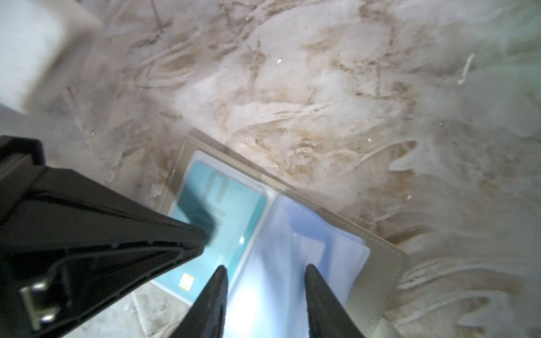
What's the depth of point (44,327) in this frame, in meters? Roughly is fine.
0.08 m.
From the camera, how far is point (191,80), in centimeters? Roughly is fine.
14 cm.
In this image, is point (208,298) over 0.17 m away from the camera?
Nope.
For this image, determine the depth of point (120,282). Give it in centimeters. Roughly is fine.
10 cm.
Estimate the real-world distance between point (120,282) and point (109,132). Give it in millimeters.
106 mm.
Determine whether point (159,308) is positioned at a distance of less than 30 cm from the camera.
Yep.
